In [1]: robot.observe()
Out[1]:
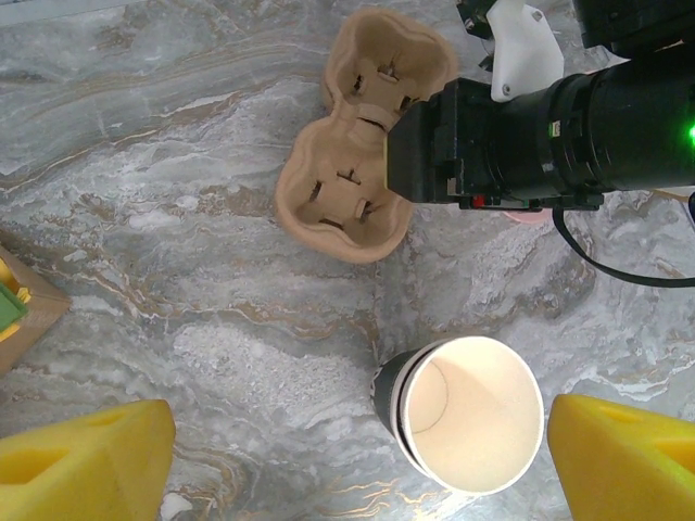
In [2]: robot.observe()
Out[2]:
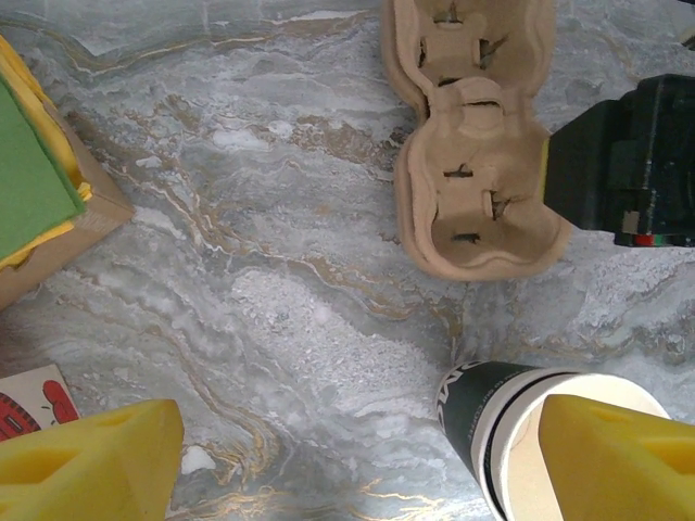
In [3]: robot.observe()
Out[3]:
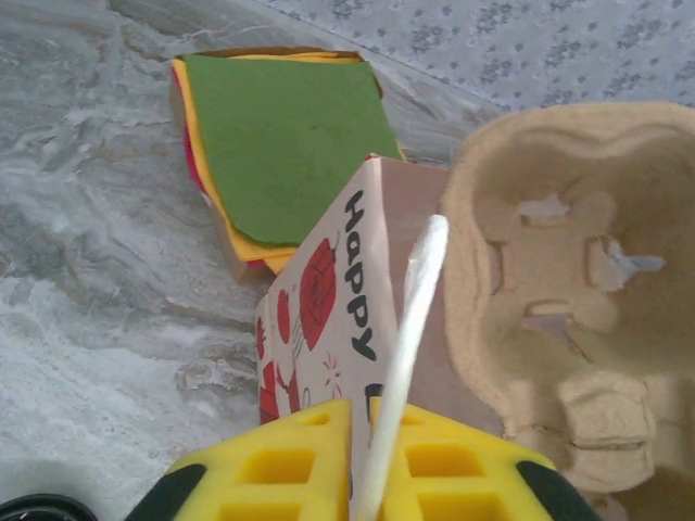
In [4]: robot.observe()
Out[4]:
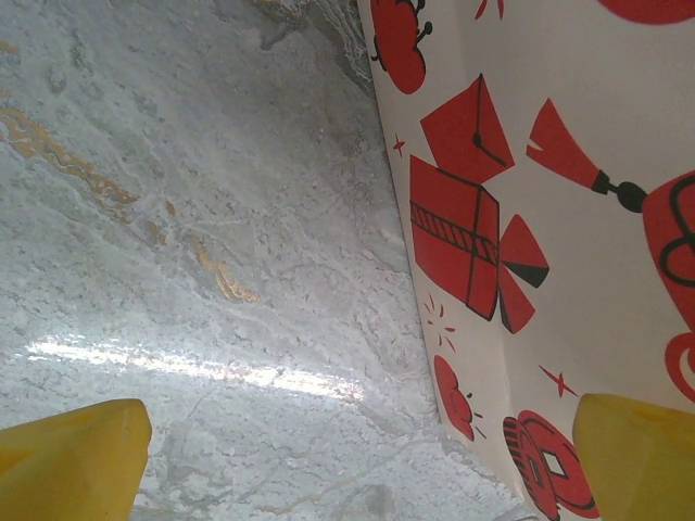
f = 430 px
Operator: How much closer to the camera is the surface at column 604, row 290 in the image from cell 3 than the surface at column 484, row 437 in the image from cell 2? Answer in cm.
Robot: 2.8 centimetres
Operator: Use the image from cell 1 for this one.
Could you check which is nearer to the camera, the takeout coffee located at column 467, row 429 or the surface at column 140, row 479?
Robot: the surface at column 140, row 479
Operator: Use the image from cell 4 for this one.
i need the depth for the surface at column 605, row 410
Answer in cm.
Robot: 8.1 centimetres
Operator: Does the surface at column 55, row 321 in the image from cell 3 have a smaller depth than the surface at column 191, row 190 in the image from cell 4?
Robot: no
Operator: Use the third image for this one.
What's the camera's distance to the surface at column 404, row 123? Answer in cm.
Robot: 54.7 centimetres
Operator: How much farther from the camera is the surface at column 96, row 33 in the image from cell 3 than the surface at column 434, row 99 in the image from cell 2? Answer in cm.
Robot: 14.7 centimetres
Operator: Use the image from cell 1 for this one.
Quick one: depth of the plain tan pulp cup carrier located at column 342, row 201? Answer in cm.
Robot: 36.8 centimetres
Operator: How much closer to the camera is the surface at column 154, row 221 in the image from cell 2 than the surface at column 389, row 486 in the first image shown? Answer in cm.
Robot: 6.0 centimetres
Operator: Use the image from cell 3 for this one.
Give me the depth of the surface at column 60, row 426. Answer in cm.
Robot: 30.7 centimetres
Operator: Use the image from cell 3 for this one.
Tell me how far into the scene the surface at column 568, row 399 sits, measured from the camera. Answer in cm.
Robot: 13.4 centimetres
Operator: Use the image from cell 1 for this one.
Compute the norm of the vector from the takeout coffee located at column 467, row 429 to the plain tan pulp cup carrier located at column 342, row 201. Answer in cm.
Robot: 20.5 centimetres
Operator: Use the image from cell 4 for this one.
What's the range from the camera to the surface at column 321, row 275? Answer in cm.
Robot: 17.0 centimetres
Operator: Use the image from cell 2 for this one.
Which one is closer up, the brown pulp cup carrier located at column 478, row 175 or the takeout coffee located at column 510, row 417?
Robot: the takeout coffee
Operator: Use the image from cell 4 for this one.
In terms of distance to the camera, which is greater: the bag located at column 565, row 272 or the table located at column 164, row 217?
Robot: the table
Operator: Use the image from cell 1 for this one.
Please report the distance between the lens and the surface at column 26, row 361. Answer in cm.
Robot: 30.9 centimetres
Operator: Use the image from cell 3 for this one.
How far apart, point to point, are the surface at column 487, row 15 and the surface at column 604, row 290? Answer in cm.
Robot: 48.8 centimetres
